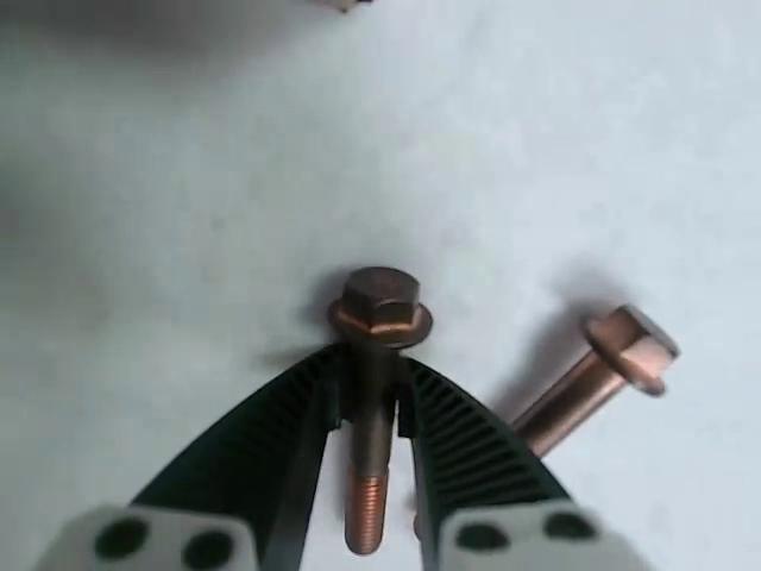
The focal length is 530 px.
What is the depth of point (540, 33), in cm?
9.6
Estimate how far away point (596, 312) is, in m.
0.120
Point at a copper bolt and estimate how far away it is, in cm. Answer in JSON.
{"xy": [633, 350], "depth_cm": 11.2}
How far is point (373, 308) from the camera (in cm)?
10.8
